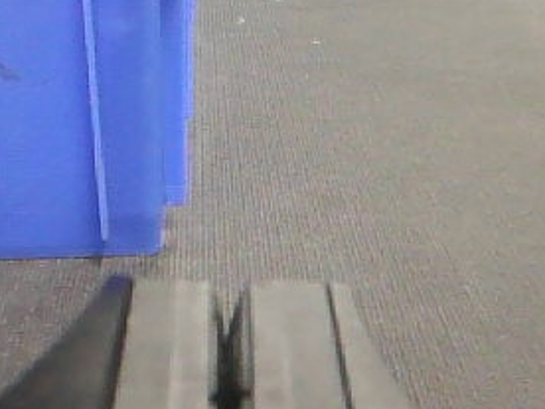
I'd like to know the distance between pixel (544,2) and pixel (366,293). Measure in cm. 49.4 cm
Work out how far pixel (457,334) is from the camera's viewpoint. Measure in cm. 37.9 cm
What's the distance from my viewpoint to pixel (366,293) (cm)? 40.3 cm
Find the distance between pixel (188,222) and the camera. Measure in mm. 447 mm
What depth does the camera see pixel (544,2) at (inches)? 32.0 in
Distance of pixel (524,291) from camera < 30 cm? no
